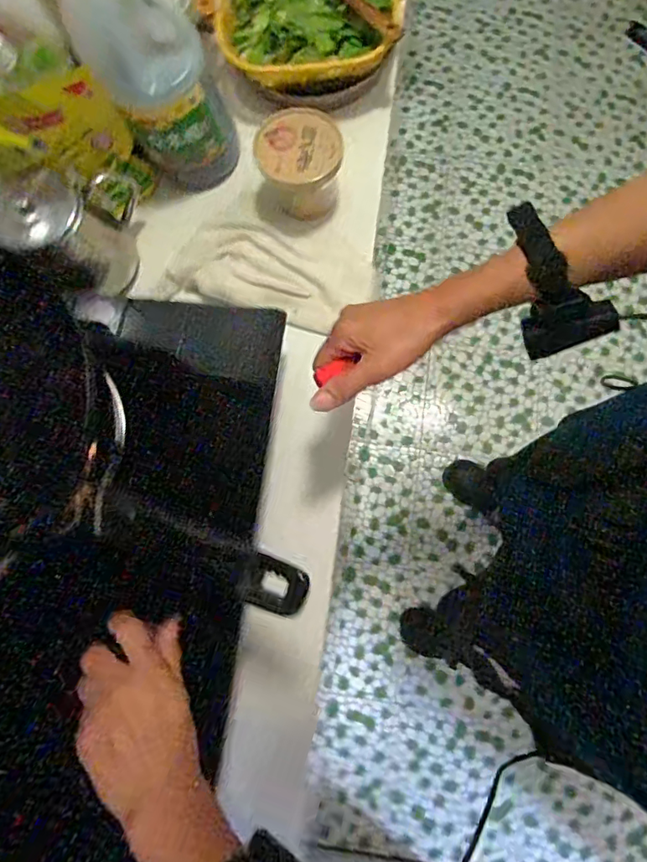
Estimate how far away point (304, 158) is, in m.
0.585
